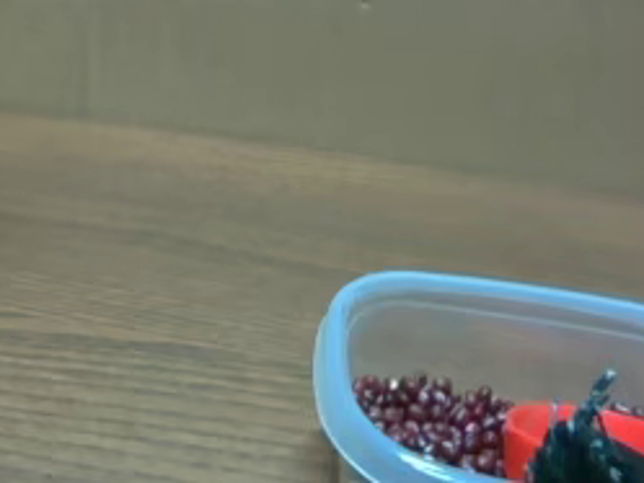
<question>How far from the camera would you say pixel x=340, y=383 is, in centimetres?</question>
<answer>29.2 cm.</answer>
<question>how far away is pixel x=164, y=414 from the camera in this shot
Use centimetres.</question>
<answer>36.6 cm.</answer>
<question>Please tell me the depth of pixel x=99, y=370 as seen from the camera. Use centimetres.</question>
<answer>38.1 cm.</answer>
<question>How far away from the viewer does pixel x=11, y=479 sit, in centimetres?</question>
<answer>31.9 cm.</answer>
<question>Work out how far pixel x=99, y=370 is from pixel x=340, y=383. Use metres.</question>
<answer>0.139 m.</answer>
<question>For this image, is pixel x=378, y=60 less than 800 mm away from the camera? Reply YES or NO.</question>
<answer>YES.</answer>
